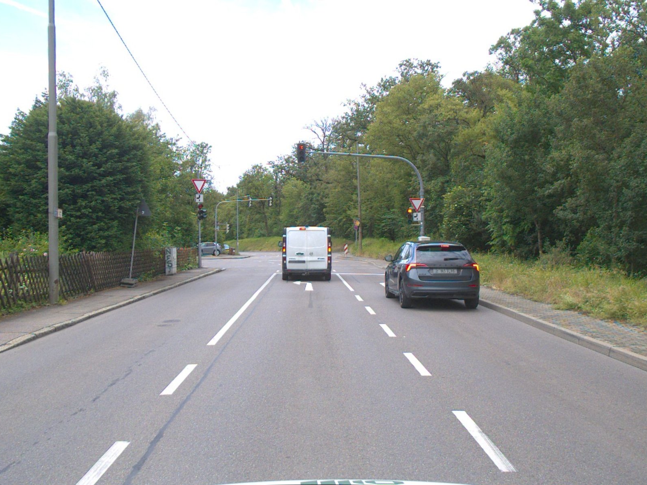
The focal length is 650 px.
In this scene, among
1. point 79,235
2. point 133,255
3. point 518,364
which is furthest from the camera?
point 133,255

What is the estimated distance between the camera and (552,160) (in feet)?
79.1

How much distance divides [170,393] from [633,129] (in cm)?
2352

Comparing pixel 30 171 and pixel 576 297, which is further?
pixel 30 171

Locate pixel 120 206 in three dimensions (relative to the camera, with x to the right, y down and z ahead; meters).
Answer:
(-6.08, -1.03, 19.49)

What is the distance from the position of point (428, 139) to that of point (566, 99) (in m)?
19.1

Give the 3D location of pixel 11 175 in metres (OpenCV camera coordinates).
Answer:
(-9.14, -1.86, 19.03)

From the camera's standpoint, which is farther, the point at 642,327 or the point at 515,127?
the point at 515,127

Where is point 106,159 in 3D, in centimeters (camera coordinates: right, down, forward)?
(-649, -238, 1942)

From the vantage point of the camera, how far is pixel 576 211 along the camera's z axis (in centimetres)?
2773

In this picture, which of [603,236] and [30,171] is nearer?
[30,171]

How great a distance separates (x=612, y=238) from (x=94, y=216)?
16872 mm

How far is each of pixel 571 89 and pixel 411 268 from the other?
13.8 metres

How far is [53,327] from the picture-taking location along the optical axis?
1159 centimetres

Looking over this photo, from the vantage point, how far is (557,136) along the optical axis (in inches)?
1144

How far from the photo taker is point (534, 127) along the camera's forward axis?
29091mm

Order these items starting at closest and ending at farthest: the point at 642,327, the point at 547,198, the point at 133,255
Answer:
the point at 642,327, the point at 133,255, the point at 547,198

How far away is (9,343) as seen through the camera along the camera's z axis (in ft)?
32.8

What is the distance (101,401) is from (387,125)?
4556 centimetres

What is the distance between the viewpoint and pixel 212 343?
9765 mm

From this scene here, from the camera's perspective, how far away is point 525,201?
29.8 meters

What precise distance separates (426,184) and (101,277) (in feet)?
95.0

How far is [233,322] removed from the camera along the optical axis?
1213 centimetres
